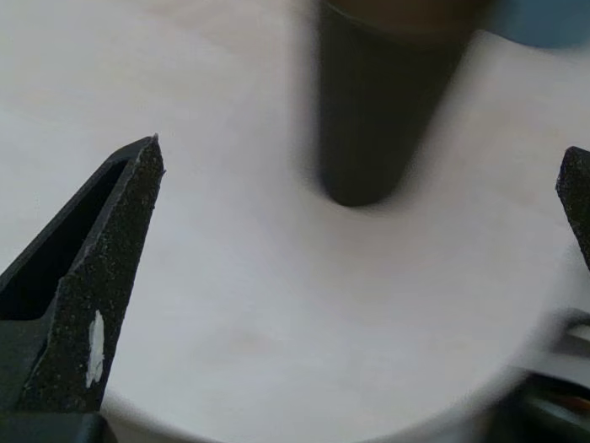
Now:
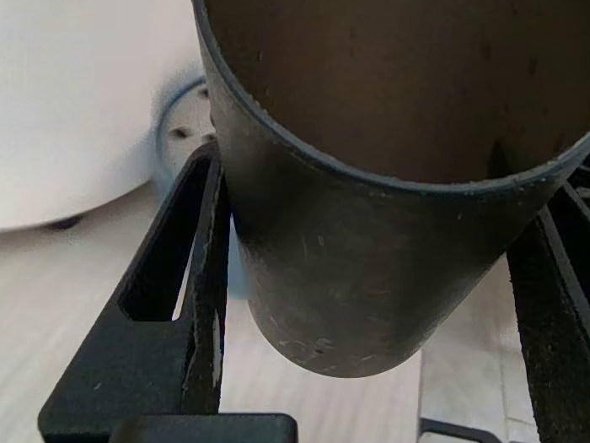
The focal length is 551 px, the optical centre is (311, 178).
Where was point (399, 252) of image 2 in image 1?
on the gripper
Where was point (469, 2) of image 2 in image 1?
out of view
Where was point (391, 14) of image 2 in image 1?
out of view
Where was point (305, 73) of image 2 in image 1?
out of view
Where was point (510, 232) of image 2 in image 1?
on the gripper
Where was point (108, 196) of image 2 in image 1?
out of view
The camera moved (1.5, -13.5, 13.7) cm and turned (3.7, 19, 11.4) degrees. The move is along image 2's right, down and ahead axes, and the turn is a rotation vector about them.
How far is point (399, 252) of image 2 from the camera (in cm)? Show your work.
Match in image 1: it moves with the camera, so can't triangulate
Depth by eye: about 10.7 cm
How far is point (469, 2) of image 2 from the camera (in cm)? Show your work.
Match in image 1: out of view, so can't triangulate
Depth by eye: about 14.6 cm
